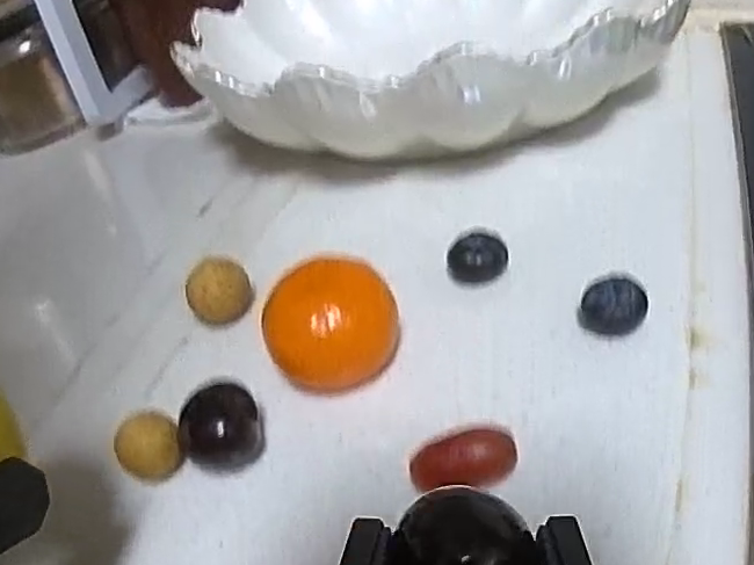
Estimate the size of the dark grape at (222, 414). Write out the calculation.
Physical size ≈ 2.8 cm
Edges: (222, 381), (222, 472)
Apparent size = 472 - 381 = 91 px
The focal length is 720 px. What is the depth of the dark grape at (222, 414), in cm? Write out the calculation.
Depth = focal length * physical size / apparent size = 720 * 2.8 / 91 = 22.2 cm
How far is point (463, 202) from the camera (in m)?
0.306
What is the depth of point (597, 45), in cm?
26.7
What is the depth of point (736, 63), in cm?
36.7
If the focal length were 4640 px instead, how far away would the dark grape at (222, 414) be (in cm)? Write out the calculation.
Depth = focal length * physical size / apparent size = 4640 * 2.8 / 91 = 142.8 cm
